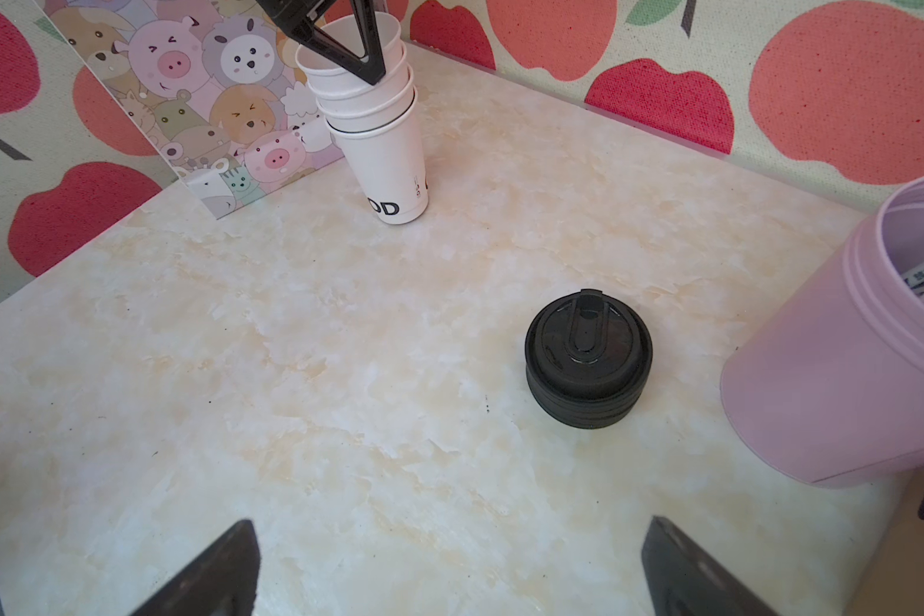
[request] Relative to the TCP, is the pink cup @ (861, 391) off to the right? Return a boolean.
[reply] true
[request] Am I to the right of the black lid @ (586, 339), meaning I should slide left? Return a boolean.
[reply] false
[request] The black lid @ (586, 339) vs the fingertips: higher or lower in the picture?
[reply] higher
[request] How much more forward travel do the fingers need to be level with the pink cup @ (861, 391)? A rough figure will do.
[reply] 4 inches
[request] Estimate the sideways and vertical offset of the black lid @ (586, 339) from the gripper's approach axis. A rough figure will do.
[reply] right 4 inches, then down 2 inches
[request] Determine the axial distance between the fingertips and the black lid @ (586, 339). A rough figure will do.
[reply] 7 inches
